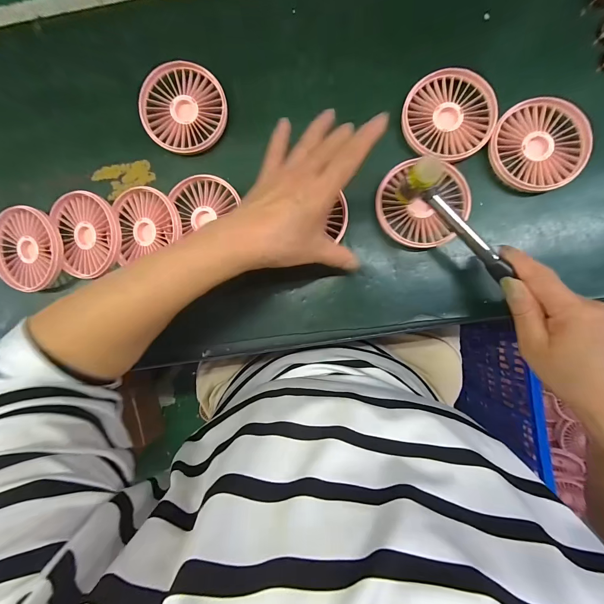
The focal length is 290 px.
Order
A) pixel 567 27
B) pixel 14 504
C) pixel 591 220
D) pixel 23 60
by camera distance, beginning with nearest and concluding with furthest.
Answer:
pixel 14 504 → pixel 591 220 → pixel 23 60 → pixel 567 27

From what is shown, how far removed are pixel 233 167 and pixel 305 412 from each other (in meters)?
0.262

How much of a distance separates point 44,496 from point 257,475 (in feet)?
0.377

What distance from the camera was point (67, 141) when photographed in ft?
1.083

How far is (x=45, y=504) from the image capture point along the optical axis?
6.27 inches

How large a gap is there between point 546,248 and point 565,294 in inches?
3.66

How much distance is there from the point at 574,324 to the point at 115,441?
359 mm

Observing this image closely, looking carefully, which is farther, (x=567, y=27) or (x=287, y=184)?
(x=567, y=27)

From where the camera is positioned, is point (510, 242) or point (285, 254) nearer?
point (285, 254)

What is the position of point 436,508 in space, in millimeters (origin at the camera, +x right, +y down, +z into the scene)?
(81, 124, 178)

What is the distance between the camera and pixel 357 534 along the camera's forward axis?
0.158 metres

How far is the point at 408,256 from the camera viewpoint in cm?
30.5

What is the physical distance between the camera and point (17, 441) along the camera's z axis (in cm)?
17.2

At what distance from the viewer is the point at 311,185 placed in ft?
0.749

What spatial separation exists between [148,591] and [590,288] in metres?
0.411

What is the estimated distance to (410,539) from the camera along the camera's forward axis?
0.517ft

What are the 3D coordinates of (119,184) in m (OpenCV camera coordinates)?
(-0.202, -0.130, 0.325)

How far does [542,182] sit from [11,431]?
464 millimetres

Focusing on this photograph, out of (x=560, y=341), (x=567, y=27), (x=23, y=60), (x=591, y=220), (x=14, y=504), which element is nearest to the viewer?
(x=14, y=504)

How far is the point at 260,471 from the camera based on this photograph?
0.598ft

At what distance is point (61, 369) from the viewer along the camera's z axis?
20.8 cm

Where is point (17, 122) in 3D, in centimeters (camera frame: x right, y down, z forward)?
(-32.6, -20.6, 33.8)

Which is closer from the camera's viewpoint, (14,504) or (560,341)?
(14,504)
